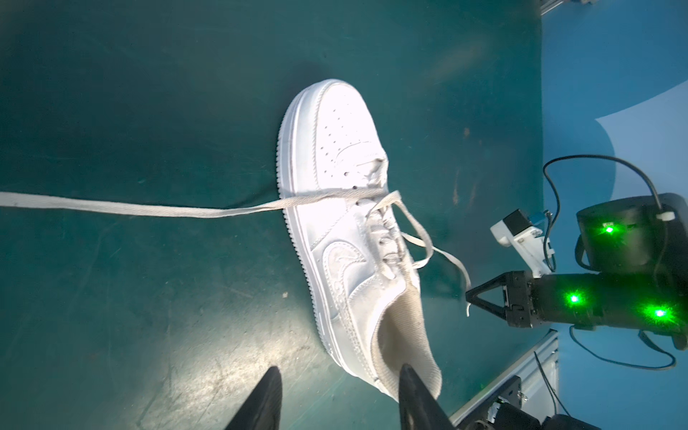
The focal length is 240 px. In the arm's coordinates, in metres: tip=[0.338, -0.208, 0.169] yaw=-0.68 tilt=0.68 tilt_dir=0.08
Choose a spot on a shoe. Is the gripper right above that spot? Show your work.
Shoe: pixel (359, 266)
Where the gripper would land: (250, 291)
Error right in the picture ≈ 0.070 m
Error up in the picture ≈ 0.026 m
Picture right, in the arm's axes = (cos(yaw), sin(yaw)) = (cos(-0.68), sin(-0.68)) = (0.778, -0.629)
Picture up, in the arm's axes = (-sin(yaw), cos(yaw)) = (0.629, 0.778)
Move = error right × picture right + error up × picture up = 0.070 × (0.778, -0.629) + 0.026 × (0.629, 0.778) = (0.071, -0.024) m
Goal = tip + move = (0.338, -0.208) + (0.071, -0.024) = (0.409, -0.232) m
Distance to move = √(0.071² + (-0.024)²) = 0.075 m
Lined up (within 0.02 m)? 0.075 ≥ 0.02, so no
